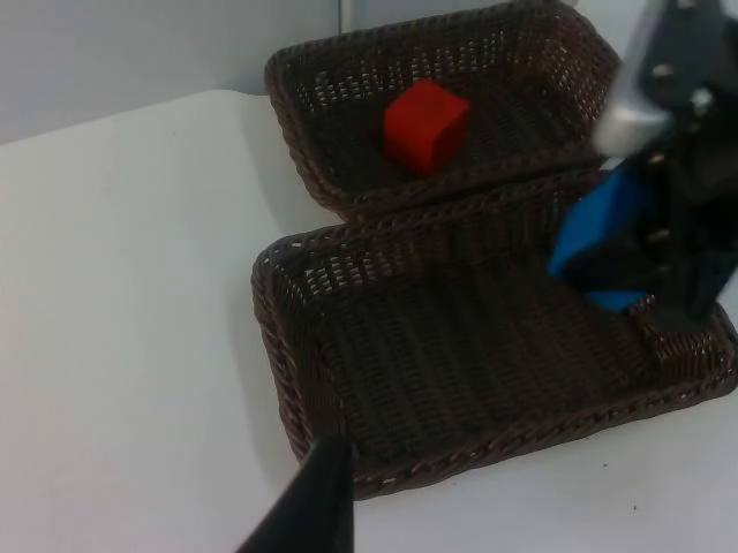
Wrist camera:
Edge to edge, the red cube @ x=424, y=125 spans 7.1 cm.
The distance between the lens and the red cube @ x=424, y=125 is 55.6 cm.
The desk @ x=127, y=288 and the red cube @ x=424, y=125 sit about 26.4 cm from each other.
